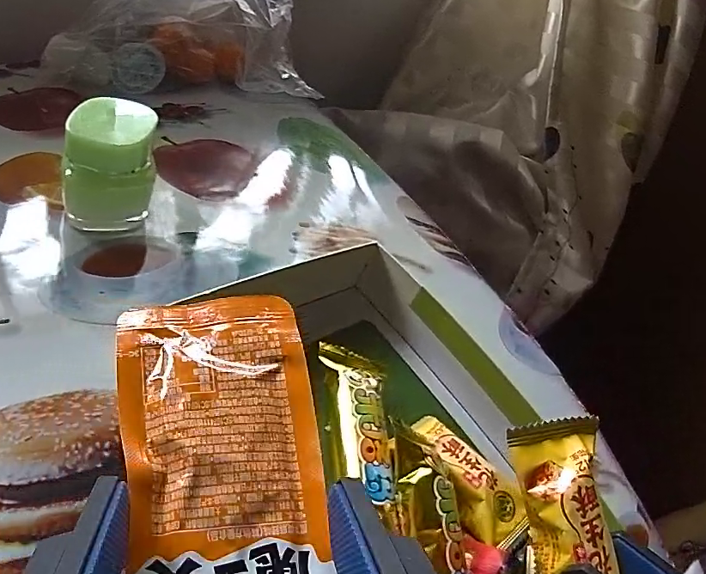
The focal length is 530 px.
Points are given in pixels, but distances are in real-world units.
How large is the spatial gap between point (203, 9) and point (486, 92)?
17.74 inches

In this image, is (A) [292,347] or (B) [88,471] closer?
(A) [292,347]

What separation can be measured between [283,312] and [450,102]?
64.9cm

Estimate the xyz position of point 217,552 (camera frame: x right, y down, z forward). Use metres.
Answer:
(-0.029, 0.061, 0.108)

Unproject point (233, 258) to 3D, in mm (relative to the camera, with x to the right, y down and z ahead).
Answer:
(-69, -17, 302)

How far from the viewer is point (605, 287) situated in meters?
0.80

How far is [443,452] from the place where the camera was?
230 mm

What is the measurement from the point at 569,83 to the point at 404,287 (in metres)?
0.46

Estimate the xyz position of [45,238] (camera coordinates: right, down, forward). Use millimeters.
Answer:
(-168, -32, 259)

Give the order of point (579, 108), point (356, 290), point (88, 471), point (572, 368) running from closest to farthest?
point (88, 471), point (356, 290), point (579, 108), point (572, 368)

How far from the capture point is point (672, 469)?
79.4 cm

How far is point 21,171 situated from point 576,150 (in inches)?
23.49

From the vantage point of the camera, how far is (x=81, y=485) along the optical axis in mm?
175

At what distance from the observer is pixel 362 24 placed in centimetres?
65.9

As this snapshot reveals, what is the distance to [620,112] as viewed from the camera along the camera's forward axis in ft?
1.96

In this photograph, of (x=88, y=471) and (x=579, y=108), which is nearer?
(x=88, y=471)

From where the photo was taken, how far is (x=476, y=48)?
0.68 m

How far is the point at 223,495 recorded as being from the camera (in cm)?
11.7

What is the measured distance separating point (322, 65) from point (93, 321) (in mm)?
540

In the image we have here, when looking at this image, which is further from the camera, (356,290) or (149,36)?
(149,36)

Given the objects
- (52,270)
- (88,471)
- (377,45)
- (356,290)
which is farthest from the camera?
(377,45)

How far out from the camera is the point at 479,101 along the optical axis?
2.335 feet

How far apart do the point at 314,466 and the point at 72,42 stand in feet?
1.38
